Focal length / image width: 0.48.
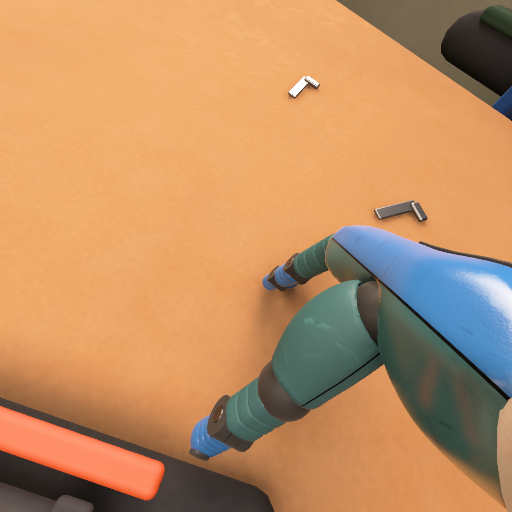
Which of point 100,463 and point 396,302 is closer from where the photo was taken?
point 396,302

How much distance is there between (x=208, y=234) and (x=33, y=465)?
0.579 feet

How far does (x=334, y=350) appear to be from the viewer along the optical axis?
3.12 inches

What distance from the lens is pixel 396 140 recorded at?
36.5cm

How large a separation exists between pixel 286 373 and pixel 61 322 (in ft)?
0.570

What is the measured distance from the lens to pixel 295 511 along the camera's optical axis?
0.156 m

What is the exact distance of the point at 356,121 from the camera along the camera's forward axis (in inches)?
14.56

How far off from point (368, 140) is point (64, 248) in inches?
14.63

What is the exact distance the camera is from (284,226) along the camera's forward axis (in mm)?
257

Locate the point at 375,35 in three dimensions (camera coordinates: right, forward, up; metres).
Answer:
(0.248, 0.536, 0.457)

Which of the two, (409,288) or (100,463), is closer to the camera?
(409,288)

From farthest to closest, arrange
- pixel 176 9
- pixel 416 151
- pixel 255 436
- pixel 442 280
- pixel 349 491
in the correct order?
pixel 176 9
pixel 416 151
pixel 349 491
pixel 255 436
pixel 442 280

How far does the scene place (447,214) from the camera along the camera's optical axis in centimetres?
30.9

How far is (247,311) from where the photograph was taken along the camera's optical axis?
209mm

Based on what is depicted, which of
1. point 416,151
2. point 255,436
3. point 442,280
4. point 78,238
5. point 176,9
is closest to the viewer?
point 442,280

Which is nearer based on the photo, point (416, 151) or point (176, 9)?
point (416, 151)

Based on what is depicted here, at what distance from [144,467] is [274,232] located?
7.54 inches

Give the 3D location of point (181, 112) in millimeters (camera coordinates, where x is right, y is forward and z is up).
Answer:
(-90, 311, 173)

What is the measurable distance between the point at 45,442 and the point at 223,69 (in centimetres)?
43.8

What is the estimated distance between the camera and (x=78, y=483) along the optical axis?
0.123m

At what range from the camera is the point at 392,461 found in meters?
0.177

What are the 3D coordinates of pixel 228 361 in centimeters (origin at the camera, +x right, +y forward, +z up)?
(-2.0, 18.9, -7.7)

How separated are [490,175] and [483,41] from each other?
458mm
